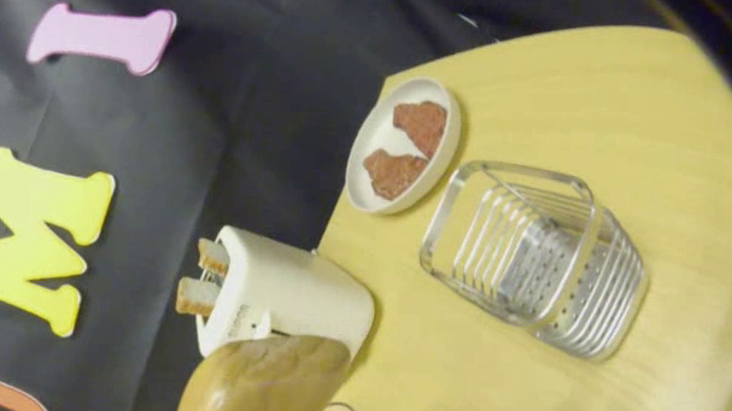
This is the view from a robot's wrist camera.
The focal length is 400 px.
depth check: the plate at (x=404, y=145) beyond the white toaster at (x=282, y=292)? yep
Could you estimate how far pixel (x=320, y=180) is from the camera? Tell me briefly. I'd say 728 millimeters.
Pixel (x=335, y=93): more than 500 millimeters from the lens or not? yep
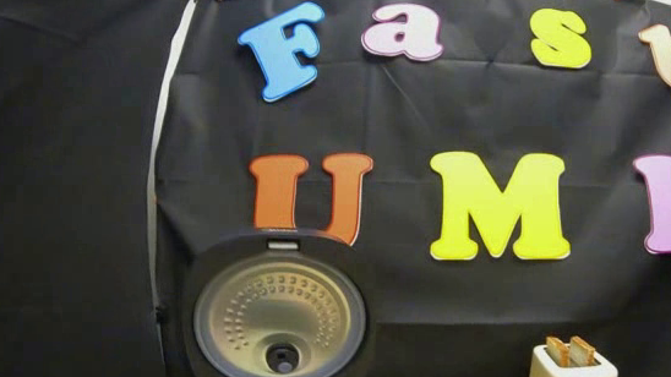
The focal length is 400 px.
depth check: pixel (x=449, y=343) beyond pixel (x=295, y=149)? nope
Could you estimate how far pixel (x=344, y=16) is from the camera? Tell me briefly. I'd say 1110 millimeters.
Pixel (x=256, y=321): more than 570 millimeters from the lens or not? nope
